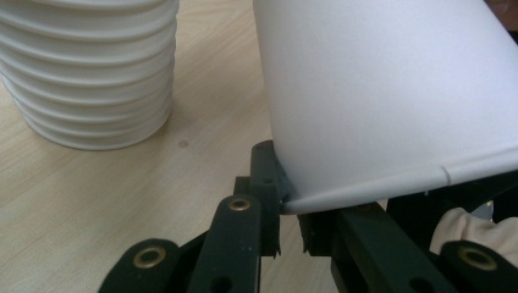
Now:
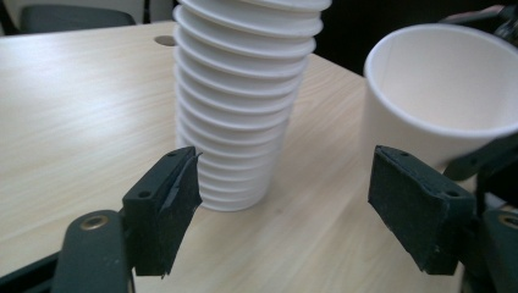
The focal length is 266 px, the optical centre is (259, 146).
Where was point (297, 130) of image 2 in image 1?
[213, 44]
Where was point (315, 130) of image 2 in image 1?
[236, 44]
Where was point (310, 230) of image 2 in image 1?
[225, 163]
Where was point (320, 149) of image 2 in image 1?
[241, 67]
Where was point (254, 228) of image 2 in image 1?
[148, 168]
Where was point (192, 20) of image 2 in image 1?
out of view
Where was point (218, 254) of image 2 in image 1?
[91, 207]
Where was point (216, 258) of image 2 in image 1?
[89, 213]
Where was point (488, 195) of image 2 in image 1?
hidden
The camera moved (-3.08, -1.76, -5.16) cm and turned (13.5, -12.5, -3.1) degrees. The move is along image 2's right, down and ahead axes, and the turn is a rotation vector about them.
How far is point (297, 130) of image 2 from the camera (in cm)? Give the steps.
Match in image 1: (213, 44)
Lens distortion: small
Without the rotation = (213, 44) rotated by (-13.5, 12.5, 3.1) degrees = (276, 111)
Parallax in x = 276 - 297 = -21 px
Pixels from centre = 276 - 259 = 17 px
Depth = (focal length * move right - pixels from centre * move ahead) / parallax = (266 * (-3.08) - 17 * (-5.16)) / (-21) = (-819.28 - (-87.72)) / (-21) = -731.56 / (-21) = 34.8 cm
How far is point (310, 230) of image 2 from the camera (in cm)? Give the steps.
Match in image 1: (225, 163)
Lens distortion: small
Without the rotation = (225, 163) rotated by (-13.5, 12.5, 3.1) degrees = (281, 228)
Parallax in x = 281 - 310 = -29 px
Pixels from centre = 281 - 259 = 22 px
Depth = (focal length * move right - pixels from centre * move ahead) / parallax = (266 * (-3.08) - 22 * (-5.16)) / (-29) = (-819.28 - (-113.52)) / (-29) = -705.76 / (-29) = 24.3 cm
